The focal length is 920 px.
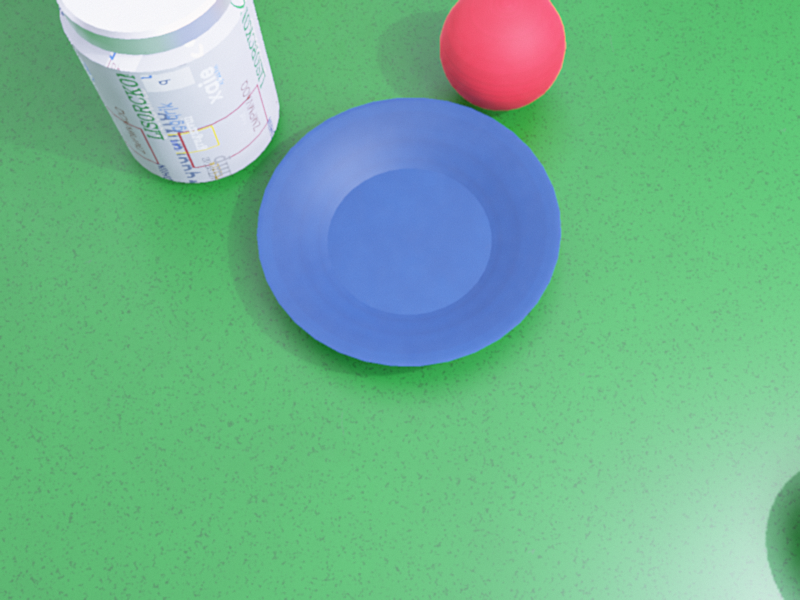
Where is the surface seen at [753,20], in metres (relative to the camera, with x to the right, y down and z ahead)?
(0.206, -0.163, 0.534)

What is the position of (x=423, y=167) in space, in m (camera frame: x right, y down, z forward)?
(0.013, -0.072, 0.496)

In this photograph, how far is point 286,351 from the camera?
46.1 centimetres

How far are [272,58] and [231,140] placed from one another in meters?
0.086

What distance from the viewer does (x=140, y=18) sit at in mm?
395

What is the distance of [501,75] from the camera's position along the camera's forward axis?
46.6 cm

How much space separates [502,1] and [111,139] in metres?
0.228

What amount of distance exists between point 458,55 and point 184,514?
0.264 meters

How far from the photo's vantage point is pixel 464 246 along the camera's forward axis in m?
0.477

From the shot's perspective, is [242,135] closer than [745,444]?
No

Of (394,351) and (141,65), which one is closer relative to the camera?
(141,65)

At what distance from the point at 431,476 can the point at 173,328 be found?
15.1cm

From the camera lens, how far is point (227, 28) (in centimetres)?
41.5

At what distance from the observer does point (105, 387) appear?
457 millimetres

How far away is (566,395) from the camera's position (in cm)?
44.7

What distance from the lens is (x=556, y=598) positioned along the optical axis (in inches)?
16.12

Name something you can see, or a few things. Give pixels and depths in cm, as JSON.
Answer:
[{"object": "plate", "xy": [409, 231], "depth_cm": 48.2}]
